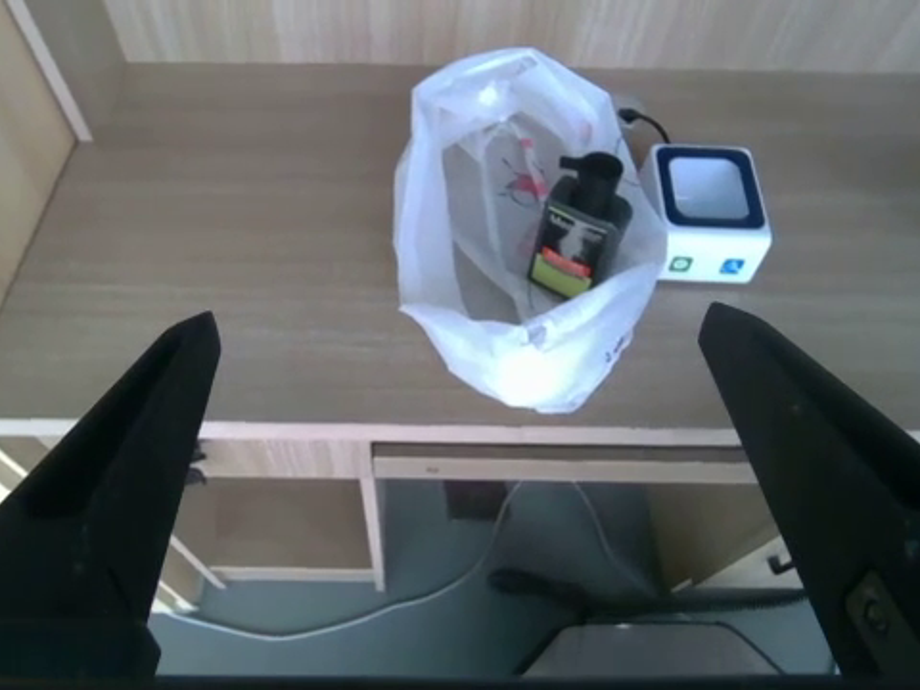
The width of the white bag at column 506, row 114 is 21.3 cm.
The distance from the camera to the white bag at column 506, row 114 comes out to 59.3 cm.
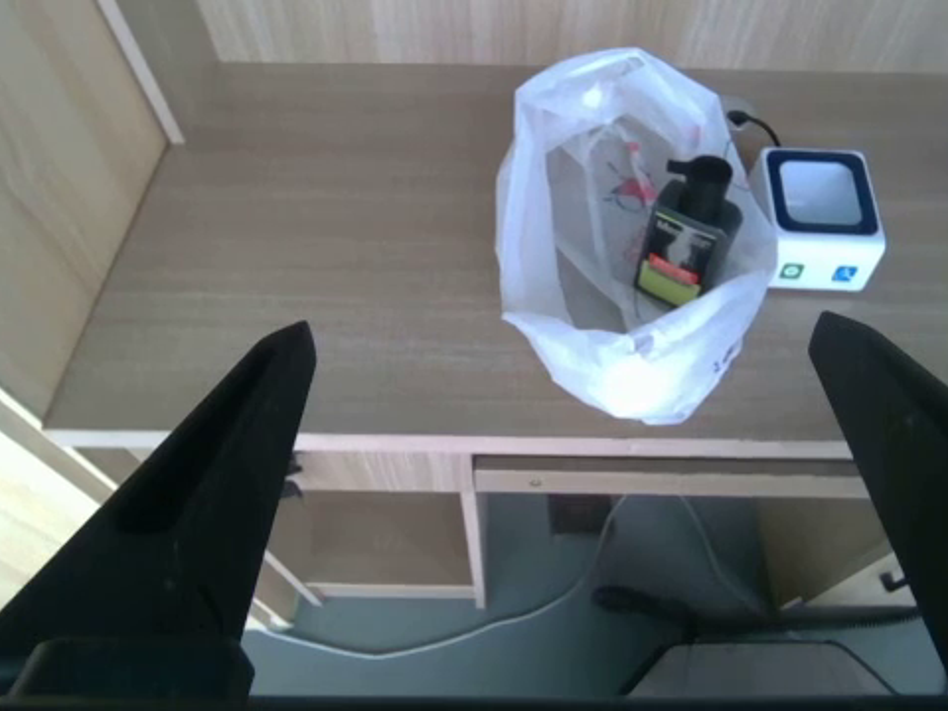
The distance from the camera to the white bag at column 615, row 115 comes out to 59.1 cm.
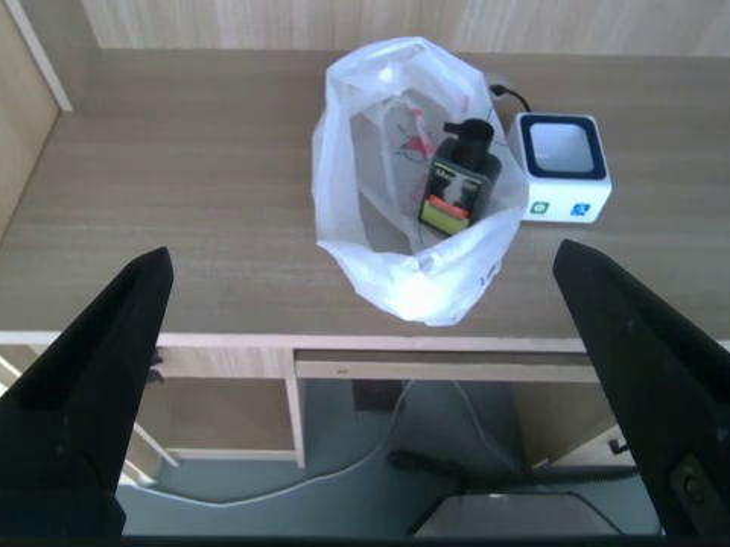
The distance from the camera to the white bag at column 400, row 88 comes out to 59.3 cm.
